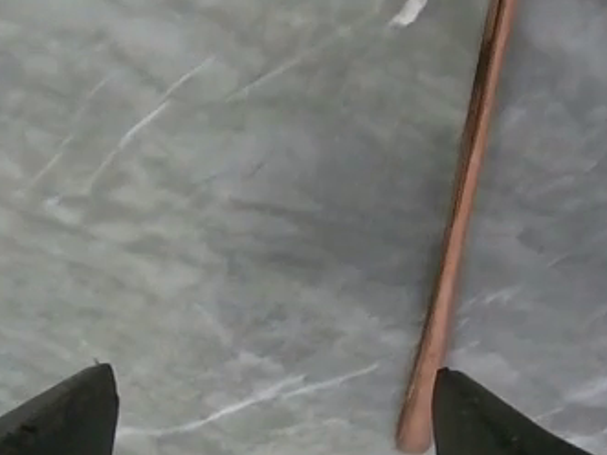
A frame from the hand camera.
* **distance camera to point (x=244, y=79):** 15 cm.
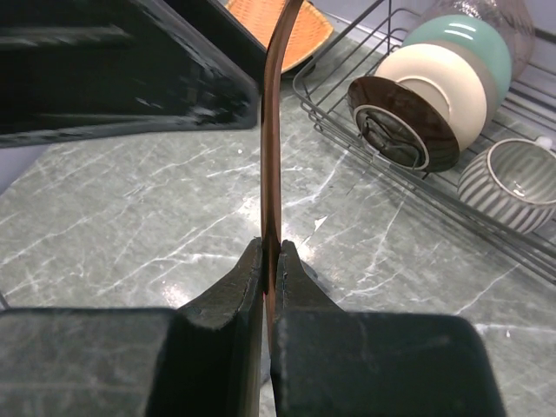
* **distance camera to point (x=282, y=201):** 51 cm.
